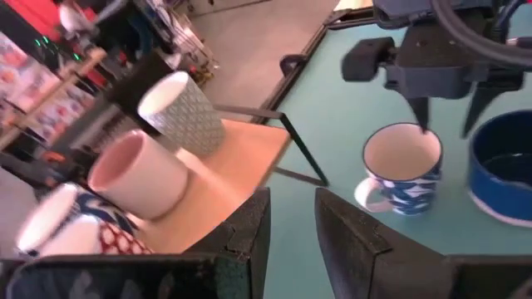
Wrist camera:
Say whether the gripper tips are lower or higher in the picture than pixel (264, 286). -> Higher.
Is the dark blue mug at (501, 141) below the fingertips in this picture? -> No.
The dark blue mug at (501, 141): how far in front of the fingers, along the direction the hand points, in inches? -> Roughly 8.2 inches.
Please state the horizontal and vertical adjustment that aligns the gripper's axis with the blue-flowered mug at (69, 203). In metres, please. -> 0.232 metres to the left, then 0.099 metres down.
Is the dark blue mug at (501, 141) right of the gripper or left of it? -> Right.
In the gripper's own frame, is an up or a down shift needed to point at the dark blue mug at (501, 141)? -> Down.
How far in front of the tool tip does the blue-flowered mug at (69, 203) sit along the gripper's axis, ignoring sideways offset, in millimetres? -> Roughly 162 millimetres.
